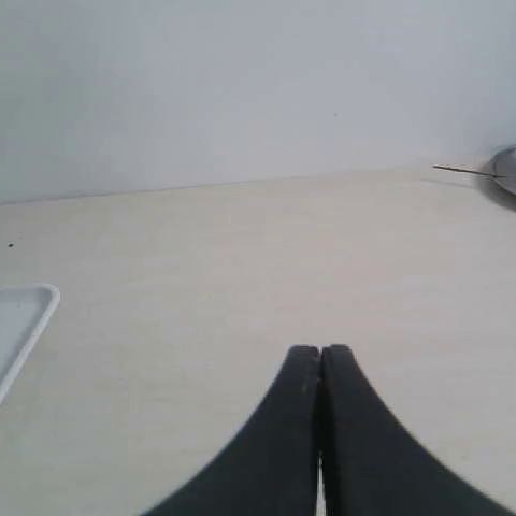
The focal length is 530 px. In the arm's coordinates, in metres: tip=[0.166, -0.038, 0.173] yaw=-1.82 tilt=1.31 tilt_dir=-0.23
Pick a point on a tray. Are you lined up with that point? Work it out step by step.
Tray: at (10, 316)
Spot straight below the gripper: below the image
Offset right in the image ≈ -0.278 m
Offset up in the image ≈ 0.267 m
Image right, in the arm's axes = (cos(yaw), sin(yaw)) = (cos(-1.82), sin(-1.82)) = (-0.247, -0.969)
Image up, in the arm's axes = (-sin(yaw), cos(yaw)) = (0.969, -0.247)
Move = offset right × image right + offset up × image up = -0.278 × (-0.247, -0.969) + 0.267 × (0.969, -0.247) = (0.327, 0.203) m
Target = tip + move = (0.166, -0.038) + (0.327, 0.203) = (0.493, 0.165) m
Distance to move = √(0.327² + 0.203²) = 0.385 m
Lined up (within 0.02 m)? 0.385 ≥ 0.02, so no
